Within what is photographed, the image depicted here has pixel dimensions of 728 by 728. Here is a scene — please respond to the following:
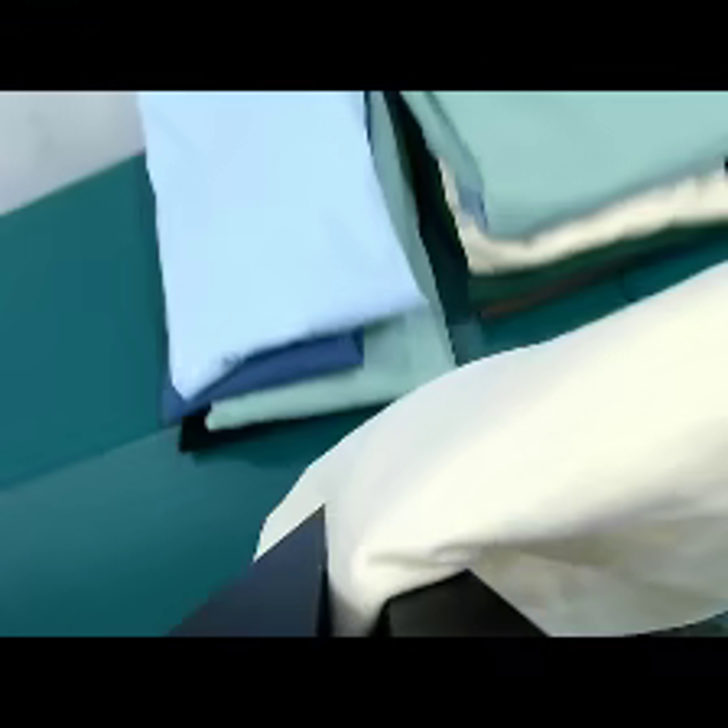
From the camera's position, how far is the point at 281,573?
0.123 m

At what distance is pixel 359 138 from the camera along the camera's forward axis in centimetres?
48.2

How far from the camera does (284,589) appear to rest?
0.386 feet

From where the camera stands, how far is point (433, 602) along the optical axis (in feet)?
0.367

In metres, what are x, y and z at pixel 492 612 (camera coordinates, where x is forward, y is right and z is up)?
(0.108, 0.026, -0.030)

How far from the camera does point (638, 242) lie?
487 millimetres

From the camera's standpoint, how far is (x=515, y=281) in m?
0.505

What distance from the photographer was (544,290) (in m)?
0.502

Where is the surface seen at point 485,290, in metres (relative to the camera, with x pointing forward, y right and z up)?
(0.509, 0.116, 0.078)

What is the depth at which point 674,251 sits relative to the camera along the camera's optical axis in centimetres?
49.4

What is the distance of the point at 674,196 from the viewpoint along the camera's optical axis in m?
0.477
